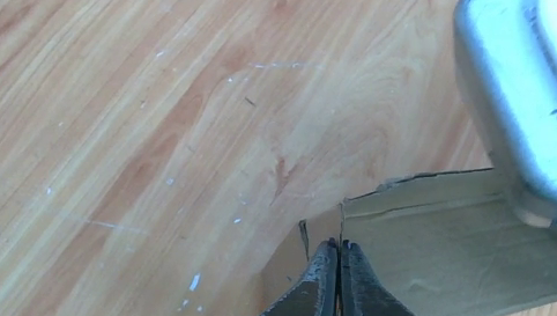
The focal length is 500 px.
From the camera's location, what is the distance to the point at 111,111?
0.912 ft

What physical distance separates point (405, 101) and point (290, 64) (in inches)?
2.98

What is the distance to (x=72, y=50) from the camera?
0.938 feet

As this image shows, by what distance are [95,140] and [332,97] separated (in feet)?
0.439

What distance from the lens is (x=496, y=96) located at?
77 millimetres

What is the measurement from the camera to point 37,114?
10.66 inches

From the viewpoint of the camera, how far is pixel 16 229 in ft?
0.820

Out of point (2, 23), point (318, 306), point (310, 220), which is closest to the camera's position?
point (318, 306)

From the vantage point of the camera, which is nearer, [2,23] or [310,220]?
[310,220]

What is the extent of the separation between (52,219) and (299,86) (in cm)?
15.0

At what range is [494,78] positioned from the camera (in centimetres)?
7.8

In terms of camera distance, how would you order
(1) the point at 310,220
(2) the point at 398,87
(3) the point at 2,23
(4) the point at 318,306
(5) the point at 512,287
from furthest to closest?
(2) the point at 398,87 > (3) the point at 2,23 > (1) the point at 310,220 > (5) the point at 512,287 > (4) the point at 318,306

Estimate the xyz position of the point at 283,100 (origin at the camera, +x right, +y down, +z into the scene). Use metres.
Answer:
(0.004, -0.034, 0.299)

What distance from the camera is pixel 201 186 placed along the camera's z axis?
0.272m

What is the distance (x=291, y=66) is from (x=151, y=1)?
87 mm

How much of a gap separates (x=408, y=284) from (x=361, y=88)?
0.159 m

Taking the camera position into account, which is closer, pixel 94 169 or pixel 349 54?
pixel 94 169

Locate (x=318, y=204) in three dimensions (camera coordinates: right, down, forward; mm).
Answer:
(23, 26, 281)

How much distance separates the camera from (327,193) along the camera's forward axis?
284 mm

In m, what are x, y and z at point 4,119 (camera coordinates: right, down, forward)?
(-0.134, -0.018, 0.267)

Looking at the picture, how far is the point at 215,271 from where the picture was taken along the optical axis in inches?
10.19

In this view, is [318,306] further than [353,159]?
No

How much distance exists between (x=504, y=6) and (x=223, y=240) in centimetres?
20.8
